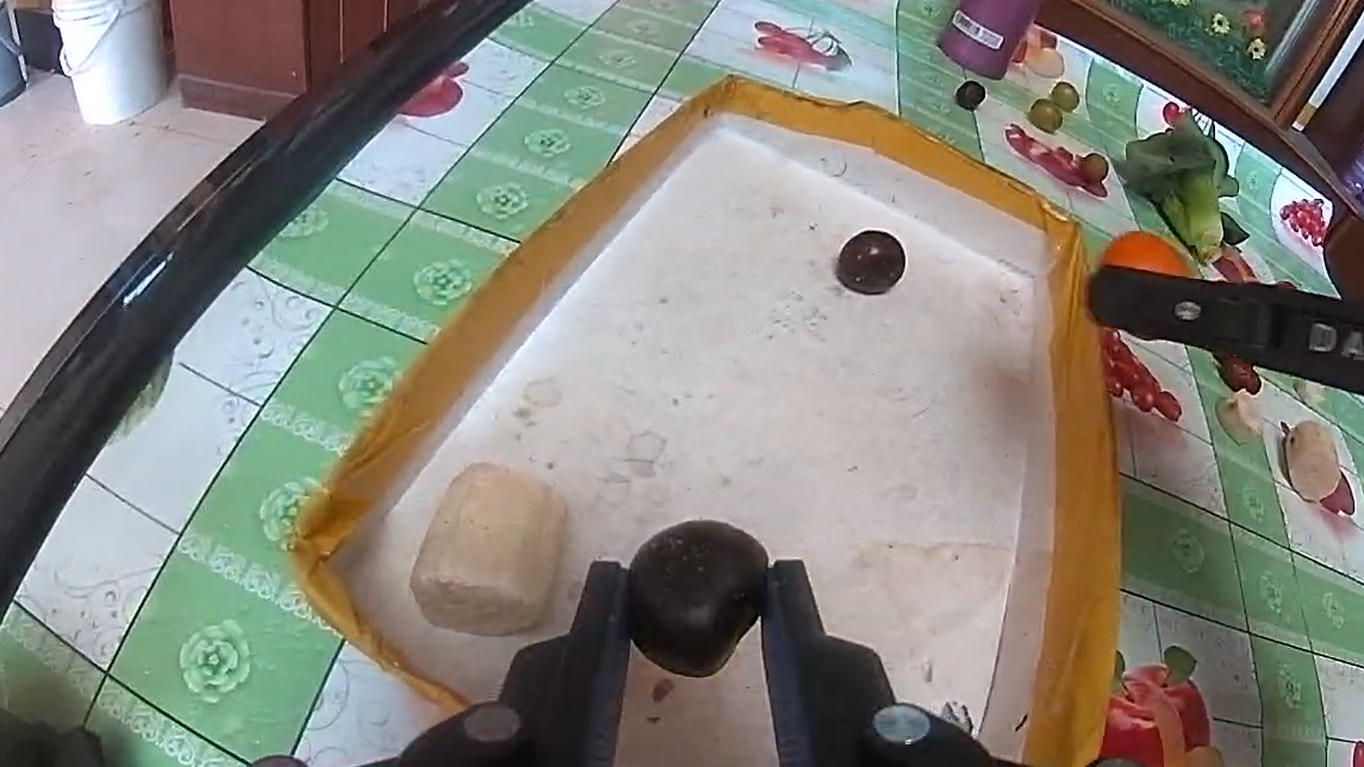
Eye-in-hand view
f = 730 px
the dark round fruit at (699, 575)_width:
22 millimetres.
sensor-to-dark round fruit at (699, 575) distance:
114 millimetres.
